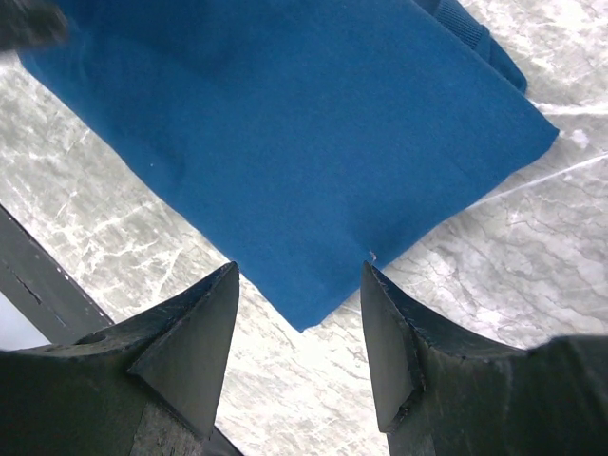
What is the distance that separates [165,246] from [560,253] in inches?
10.74

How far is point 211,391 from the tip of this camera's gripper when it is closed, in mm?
55

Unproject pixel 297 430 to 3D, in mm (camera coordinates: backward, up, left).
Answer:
(-327, -180, 12)

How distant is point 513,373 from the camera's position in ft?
0.135

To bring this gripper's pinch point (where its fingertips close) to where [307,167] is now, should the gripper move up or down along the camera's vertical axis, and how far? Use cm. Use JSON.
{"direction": "up", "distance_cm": 4.9}

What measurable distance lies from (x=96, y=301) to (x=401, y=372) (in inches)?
15.13

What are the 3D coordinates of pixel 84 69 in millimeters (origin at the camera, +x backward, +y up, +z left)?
(-230, 97, 141)

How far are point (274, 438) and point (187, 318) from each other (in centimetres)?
30.8

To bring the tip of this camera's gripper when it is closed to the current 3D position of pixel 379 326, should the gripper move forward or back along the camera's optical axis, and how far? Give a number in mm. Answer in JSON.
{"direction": "back", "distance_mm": 44}

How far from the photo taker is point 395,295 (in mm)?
107

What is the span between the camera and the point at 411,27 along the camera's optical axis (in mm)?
156

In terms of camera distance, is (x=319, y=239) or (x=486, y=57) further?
(x=319, y=239)

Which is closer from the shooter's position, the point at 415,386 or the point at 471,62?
the point at 415,386

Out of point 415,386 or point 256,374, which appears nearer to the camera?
point 415,386

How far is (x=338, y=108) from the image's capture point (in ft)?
0.584

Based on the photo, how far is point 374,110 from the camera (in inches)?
6.76

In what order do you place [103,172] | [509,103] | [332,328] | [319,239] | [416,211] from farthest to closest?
[103,172]
[332,328]
[319,239]
[416,211]
[509,103]

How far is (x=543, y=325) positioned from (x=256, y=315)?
0.195m

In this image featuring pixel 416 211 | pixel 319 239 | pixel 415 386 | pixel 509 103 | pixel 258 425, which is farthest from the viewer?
pixel 258 425

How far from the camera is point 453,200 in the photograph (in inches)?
6.73

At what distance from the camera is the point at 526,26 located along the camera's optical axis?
16.2cm

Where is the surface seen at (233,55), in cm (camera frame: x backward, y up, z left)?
(-18.9, 8.7, 4.0)

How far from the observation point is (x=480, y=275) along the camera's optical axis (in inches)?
8.31

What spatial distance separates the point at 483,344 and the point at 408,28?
13.5cm

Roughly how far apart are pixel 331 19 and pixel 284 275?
0.450 ft

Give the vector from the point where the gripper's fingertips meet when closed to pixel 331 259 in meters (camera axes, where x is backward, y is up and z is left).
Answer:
(-0.057, 0.000, -0.016)

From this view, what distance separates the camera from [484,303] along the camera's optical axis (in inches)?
8.50
